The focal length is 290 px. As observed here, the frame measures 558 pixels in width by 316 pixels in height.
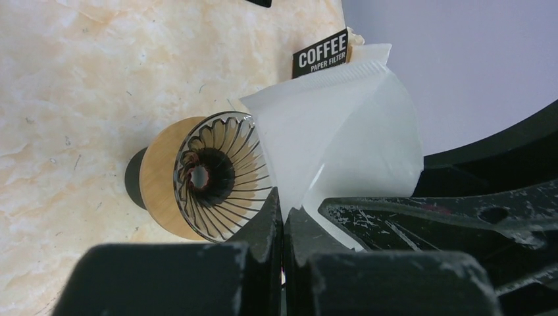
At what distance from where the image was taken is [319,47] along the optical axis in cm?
51.3

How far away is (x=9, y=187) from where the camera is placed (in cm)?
28.7

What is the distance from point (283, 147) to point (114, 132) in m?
0.293

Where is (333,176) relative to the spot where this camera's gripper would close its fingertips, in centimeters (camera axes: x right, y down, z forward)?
(2.6, -1.0, 0.0)

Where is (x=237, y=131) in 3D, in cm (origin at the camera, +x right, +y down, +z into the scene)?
(-4.2, -2.4, 25.8)

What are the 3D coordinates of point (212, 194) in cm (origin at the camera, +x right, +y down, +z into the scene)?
(-7.1, 3.7, 28.7)

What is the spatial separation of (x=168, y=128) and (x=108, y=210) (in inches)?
6.54

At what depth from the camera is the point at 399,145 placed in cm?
14.5

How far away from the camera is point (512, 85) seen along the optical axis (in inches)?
21.77

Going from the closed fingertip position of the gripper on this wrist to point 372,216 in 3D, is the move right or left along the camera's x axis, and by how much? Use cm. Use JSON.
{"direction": "right", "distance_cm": 4.4}

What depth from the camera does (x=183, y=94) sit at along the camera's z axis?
415 mm

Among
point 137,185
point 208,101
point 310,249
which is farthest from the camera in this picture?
point 208,101

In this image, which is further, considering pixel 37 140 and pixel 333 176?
pixel 37 140

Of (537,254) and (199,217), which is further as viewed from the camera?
(199,217)

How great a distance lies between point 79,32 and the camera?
332 mm

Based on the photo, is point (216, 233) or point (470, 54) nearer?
point (216, 233)

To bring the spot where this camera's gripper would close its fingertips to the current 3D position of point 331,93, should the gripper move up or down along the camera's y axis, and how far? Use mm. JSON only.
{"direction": "up", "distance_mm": 52}

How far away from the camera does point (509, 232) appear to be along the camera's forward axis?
0.102 m

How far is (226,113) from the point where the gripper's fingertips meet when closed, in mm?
108

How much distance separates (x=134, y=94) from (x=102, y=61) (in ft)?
0.167

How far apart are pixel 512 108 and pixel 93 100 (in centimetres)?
72.2

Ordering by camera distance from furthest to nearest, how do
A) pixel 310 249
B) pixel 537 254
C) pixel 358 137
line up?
pixel 358 137 > pixel 537 254 > pixel 310 249

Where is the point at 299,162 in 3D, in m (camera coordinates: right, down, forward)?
(0.008, 0.002, 0.146)

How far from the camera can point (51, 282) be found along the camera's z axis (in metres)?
0.305

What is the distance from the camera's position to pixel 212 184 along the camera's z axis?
29.5 centimetres

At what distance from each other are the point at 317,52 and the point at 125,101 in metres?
0.329
